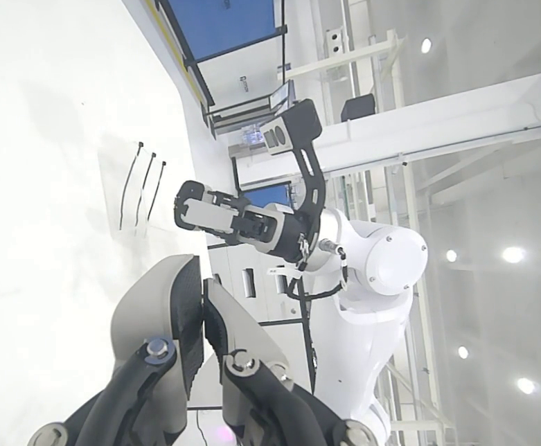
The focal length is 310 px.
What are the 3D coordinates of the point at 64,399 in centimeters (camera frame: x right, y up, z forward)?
(-15.6, -13.4, 19.0)

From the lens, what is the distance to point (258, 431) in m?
0.07

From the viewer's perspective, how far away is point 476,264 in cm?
410.0

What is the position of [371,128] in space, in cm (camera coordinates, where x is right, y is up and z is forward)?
(85.9, 83.4, 334.4)

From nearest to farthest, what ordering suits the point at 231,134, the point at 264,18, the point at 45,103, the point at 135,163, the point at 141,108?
the point at 45,103, the point at 135,163, the point at 141,108, the point at 264,18, the point at 231,134

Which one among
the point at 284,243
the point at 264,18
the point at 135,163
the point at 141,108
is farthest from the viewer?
the point at 264,18

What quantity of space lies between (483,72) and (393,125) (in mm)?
1222

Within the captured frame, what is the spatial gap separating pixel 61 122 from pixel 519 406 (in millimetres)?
4986

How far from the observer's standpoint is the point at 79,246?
0.798 ft

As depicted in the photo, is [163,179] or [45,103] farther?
[163,179]

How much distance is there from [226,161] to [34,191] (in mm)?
2993

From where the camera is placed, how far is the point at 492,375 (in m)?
4.00

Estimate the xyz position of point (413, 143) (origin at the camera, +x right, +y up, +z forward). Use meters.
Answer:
(1.201, 0.664, 3.302)

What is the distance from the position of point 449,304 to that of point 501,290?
1.842 feet

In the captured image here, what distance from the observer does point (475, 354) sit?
4.14 m

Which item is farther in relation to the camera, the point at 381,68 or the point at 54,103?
the point at 381,68

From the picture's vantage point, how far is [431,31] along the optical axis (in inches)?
169.01

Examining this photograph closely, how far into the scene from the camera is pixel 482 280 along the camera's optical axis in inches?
159.64

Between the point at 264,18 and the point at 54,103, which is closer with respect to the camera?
the point at 54,103

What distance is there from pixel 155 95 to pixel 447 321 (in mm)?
4695

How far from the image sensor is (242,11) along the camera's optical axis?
6.742 ft

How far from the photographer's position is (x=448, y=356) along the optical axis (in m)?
4.27

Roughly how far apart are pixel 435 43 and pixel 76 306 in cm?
484.8
